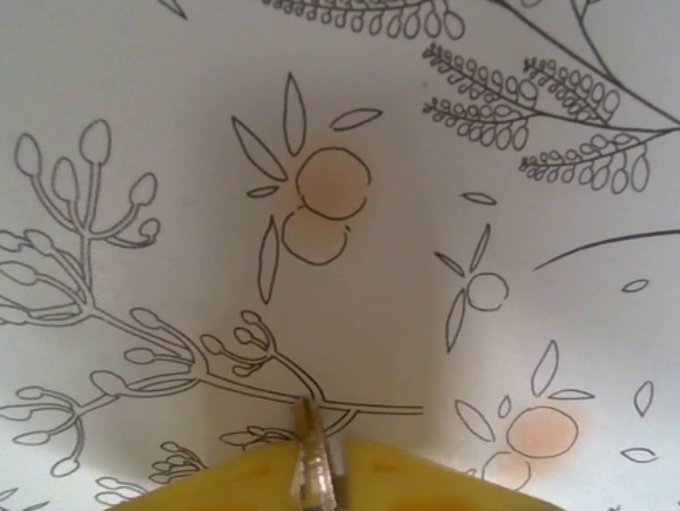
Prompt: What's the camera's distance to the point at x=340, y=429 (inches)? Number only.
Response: 3.6

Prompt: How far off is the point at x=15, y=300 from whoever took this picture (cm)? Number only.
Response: 7.7

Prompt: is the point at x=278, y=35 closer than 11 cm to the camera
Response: yes

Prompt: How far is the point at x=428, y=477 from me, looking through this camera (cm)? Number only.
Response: 7.5

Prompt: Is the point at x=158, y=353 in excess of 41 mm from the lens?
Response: yes

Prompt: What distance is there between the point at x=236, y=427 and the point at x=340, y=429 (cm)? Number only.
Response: 1.8

